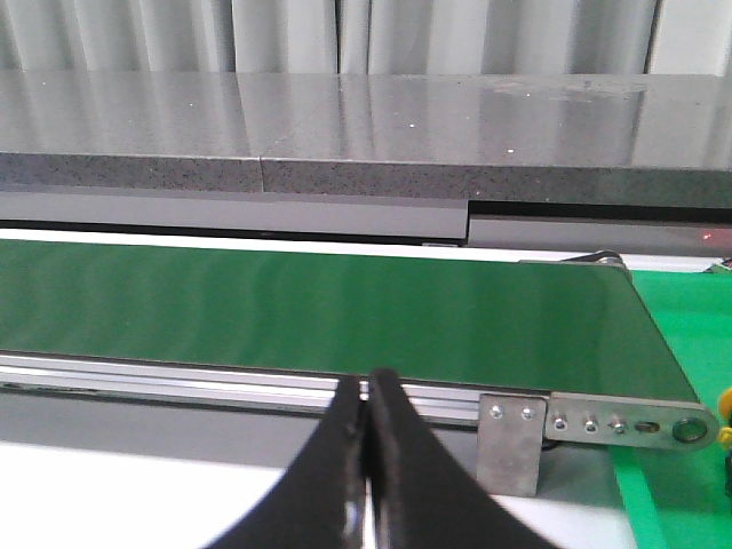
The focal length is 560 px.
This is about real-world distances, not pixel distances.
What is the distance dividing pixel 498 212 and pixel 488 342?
30.6 centimetres

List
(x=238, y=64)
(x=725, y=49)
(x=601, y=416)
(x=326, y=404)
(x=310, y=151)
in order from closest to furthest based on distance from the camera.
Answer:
(x=601, y=416) → (x=326, y=404) → (x=310, y=151) → (x=725, y=49) → (x=238, y=64)

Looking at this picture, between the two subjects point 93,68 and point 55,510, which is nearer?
point 55,510

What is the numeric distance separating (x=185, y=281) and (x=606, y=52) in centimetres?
99.2

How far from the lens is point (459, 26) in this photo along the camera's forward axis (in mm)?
1089

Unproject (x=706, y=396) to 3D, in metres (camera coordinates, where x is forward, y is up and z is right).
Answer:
(0.394, -0.094, 0.238)

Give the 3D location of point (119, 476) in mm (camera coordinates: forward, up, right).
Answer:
(344, -130, -147)

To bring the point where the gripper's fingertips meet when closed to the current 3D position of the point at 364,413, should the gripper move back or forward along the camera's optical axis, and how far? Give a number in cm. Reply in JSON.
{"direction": "back", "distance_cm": 2.2}

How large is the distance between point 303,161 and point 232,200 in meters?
0.10

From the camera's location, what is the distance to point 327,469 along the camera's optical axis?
0.256 ft

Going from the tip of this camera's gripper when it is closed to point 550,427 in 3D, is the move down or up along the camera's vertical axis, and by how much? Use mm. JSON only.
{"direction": "down", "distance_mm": 55}

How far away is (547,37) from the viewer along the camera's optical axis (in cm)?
107.7

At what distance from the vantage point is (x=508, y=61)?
1107mm

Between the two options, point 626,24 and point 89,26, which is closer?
point 626,24

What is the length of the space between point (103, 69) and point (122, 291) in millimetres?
978

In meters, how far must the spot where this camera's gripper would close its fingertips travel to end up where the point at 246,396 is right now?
0.22

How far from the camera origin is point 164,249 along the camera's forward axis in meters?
0.46

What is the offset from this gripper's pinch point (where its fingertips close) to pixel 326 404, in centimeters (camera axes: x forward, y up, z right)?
(20.0, -4.8, -2.3)

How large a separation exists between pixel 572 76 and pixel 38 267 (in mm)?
940

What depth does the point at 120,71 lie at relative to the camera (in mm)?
1153

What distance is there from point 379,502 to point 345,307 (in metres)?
0.28

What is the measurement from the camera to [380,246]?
622 millimetres

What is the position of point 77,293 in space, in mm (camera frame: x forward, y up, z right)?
(398, -23, -200)

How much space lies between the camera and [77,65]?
1.23 meters

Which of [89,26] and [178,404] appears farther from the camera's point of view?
[89,26]

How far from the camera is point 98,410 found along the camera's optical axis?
0.40m

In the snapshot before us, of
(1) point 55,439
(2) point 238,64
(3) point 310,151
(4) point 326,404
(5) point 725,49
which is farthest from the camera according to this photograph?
(2) point 238,64
